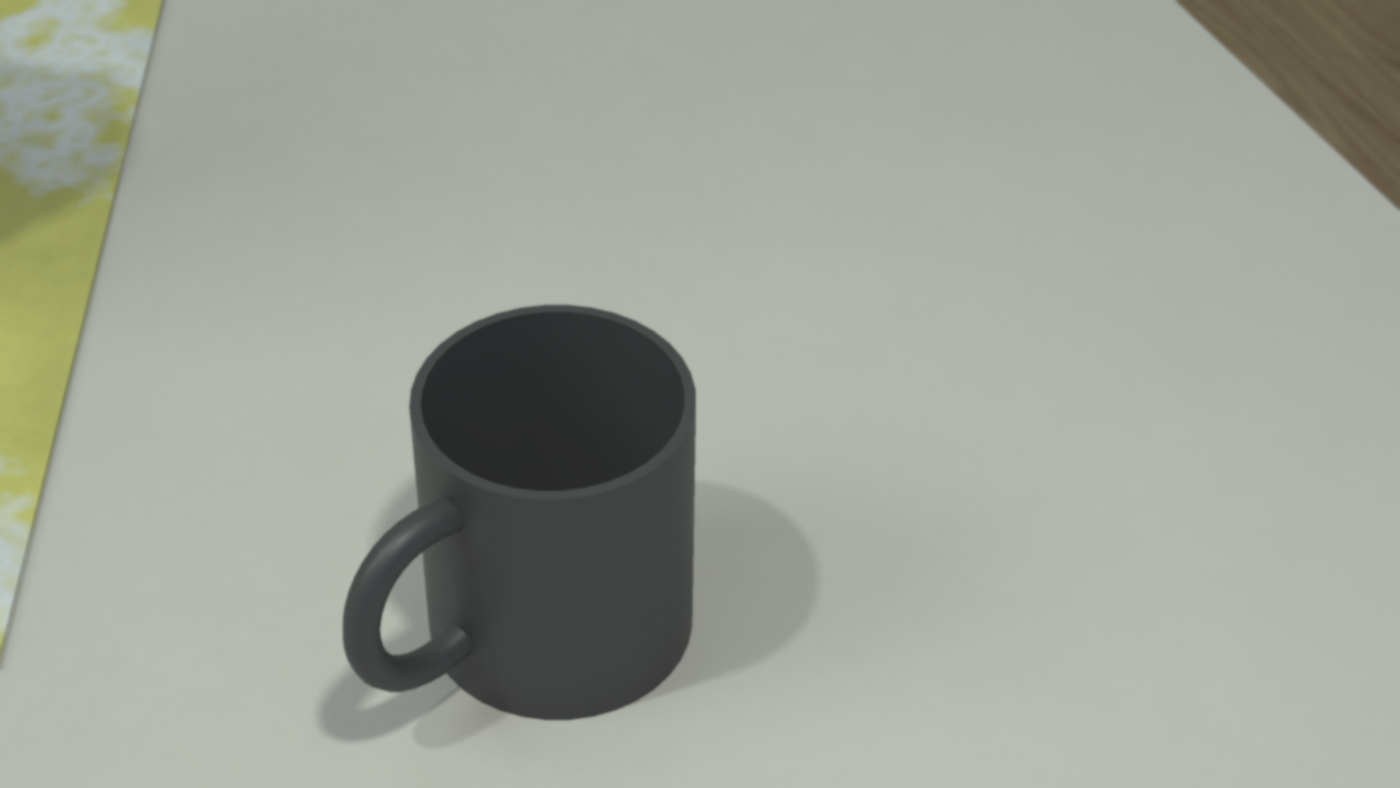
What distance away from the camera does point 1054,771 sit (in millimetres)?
671

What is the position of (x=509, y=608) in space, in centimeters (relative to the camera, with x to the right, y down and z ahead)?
(-5.0, 5.6, 65.4)

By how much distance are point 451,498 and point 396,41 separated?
32.5 centimetres

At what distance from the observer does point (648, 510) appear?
2.102 ft

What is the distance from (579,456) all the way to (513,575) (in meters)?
0.08

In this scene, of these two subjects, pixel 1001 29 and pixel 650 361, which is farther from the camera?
pixel 1001 29

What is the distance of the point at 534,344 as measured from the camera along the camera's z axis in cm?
68.4

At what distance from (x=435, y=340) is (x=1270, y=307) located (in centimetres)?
27.1

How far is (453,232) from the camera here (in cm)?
83.6

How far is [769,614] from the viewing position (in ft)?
2.33

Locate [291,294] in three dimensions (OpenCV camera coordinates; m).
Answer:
(-0.133, -0.032, 0.812)

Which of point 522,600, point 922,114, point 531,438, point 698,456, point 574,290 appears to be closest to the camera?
point 522,600

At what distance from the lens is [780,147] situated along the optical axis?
0.87 meters

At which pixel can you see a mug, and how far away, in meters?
(543, 561), 0.639 meters

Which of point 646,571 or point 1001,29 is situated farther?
point 1001,29

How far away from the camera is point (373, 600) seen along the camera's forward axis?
0.63 metres

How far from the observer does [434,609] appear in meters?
0.68
